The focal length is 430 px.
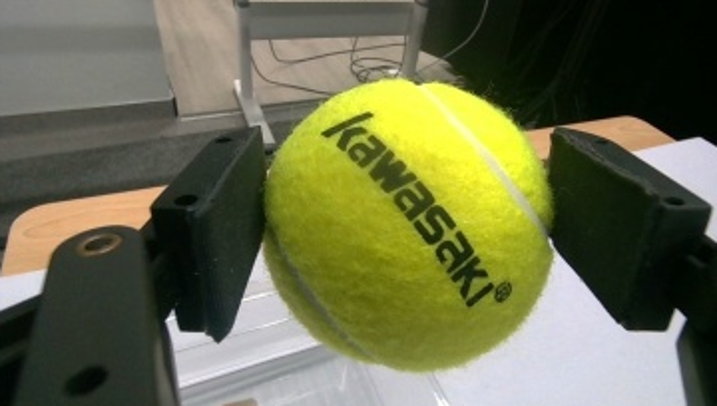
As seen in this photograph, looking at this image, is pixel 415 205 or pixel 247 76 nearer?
pixel 415 205

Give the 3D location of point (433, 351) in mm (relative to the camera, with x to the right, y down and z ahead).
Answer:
(16, 32, 93)

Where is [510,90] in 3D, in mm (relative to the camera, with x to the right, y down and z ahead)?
(656, -483, 1813)

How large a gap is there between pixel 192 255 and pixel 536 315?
11.54 inches

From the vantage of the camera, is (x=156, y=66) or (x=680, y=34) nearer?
(x=680, y=34)

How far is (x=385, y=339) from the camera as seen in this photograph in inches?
3.61

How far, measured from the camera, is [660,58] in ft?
4.18

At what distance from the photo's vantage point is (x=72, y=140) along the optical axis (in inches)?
57.63

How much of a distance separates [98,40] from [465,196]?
163.2cm

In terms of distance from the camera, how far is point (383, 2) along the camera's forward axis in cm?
176.2

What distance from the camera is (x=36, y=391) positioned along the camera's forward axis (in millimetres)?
50

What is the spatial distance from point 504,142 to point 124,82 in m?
1.68

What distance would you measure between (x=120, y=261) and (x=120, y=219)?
1.157 feet

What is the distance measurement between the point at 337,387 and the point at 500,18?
181.2cm

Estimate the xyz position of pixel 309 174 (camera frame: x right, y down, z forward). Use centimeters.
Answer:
(-1.0, -0.6, 9.3)

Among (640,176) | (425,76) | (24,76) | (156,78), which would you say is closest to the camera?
(640,176)

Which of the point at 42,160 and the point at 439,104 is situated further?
the point at 42,160

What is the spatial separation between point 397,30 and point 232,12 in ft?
4.11

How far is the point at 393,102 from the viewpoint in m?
0.09

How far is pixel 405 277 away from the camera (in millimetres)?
86

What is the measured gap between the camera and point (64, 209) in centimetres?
38.0

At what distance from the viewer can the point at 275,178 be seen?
0.333 feet

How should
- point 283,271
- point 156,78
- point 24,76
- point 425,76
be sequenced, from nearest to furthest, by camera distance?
1. point 283,271
2. point 24,76
3. point 156,78
4. point 425,76
